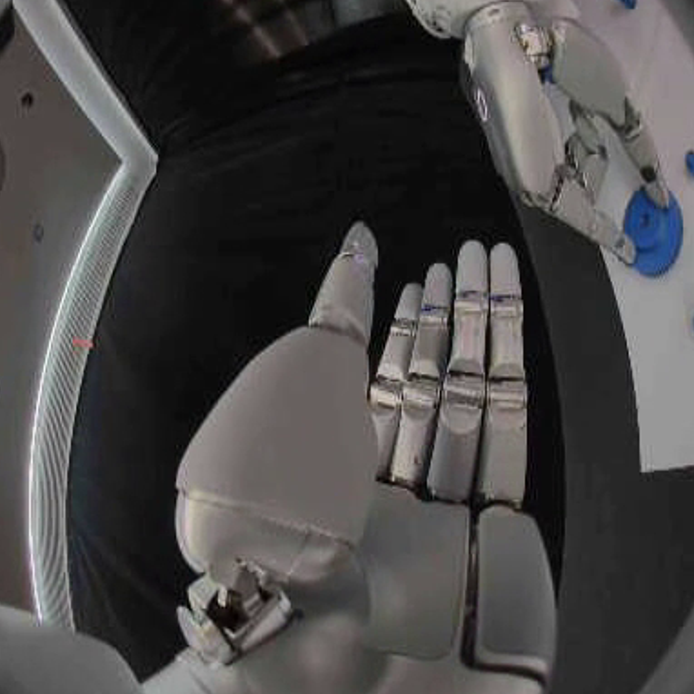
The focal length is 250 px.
### What's the z-distance of the spot at pixel column 222, row 342 from the camera, in inches? A rough figure will do. Just the number.
29

### What's the z-distance of the spot at pixel column 315, row 198 from the camera, in inches? A rough figure will do. Just the number.
33

### What's the z-distance of the spot at pixel column 182, row 118 from the camera, in inches? A rough figure will do. Just the number.
44

### What's the z-distance of the spot at pixel column 275, row 84 from the camera, in inches? A rough figure will do. Just the number.
43

### What's the z-distance of the spot at pixel column 146, row 495 from the camera, in inches? A rough figure will do. Just the number.
24

### What's the z-distance of the spot at pixel column 280, row 164 from the camera, in inches? A rough figure will do. Just the number.
38

### Need depth of the spot at pixel column 144, row 347 from the camera. Report lengths in inches. A rough figure will do. Just the number.
31

